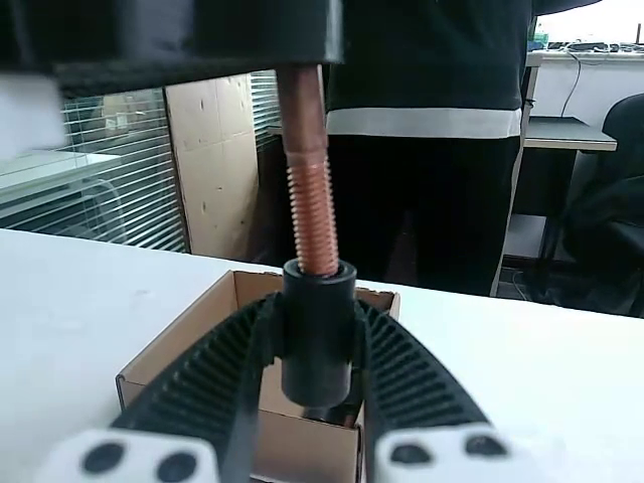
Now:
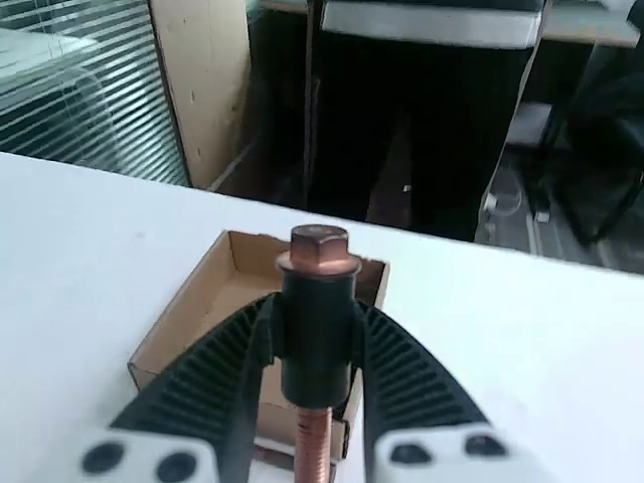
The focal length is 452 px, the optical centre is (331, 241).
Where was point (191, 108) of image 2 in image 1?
[201, 218]
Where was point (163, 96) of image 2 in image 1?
[176, 204]
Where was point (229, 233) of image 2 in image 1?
[234, 273]
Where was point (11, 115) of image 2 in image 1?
[26, 213]
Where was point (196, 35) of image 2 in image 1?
[210, 155]
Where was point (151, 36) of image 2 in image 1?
[168, 152]
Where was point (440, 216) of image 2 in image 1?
hidden
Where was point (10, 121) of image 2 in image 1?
[25, 219]
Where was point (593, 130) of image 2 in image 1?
[590, 236]
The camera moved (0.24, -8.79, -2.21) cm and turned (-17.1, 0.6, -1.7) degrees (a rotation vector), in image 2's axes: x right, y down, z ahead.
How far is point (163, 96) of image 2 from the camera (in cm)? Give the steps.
In image 1: (176, 204)
Lens distortion: small
Without the rotation = (176, 204) rotated by (17.1, -0.6, 1.7) degrees = (162, 55)
Parallax in y = 55 - 96 = -41 px
Pixels from centre = 55 - 241 = -186 px
Depth = (focal length * move down - pixels from centre * move ahead) / parallax = (452 * (-8.79) - (-186) * (-2.21)) / (-41) = (-3973.08 - 411.06) / (-41) = -4384.14 / (-41) = 106.9 cm
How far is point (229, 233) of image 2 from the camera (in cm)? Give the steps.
In image 1: (234, 273)
Lens distortion: small
Without the rotation = (234, 273) rotated by (17.1, -0.6, 1.7) degrees = (228, 133)
Parallax in y = 133 - 233 = -100 px
Pixels from centre = 133 - 241 = -108 px
Depth = (focal length * move down - pixels from centre * move ahead) / parallax = (452 * (-8.79) - (-108) * (-2.21)) / (-100) = (-3973.08 - 238.68) / (-100) = -4211.76 / (-100) = 42.1 cm
